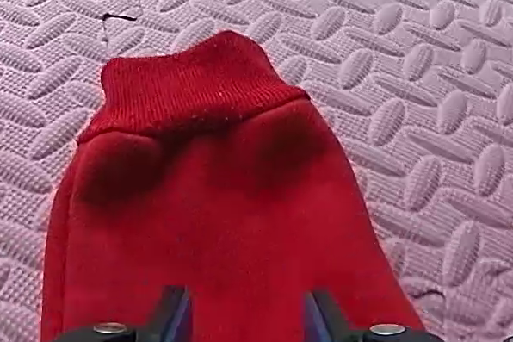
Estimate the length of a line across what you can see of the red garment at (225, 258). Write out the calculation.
Actual size ≈ 11.8 cm
Endpoints: (45, 258), (385, 259)
Size in pixels = √((385 - 45)² + (259 - 258)²) = 340 px
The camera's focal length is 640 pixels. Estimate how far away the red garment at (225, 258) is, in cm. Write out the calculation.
Distance from the camera = focal length × actual size / size in pixels = 640 × 11.8 / 340 = 22.2 cm
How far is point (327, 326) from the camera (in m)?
0.121
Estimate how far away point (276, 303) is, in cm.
21.2
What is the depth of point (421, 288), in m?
0.233
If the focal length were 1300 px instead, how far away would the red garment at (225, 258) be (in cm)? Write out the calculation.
Distance from the camera = focal length × actual size / size in pixels = 1300 × 11.8 / 340 = 45.1 cm
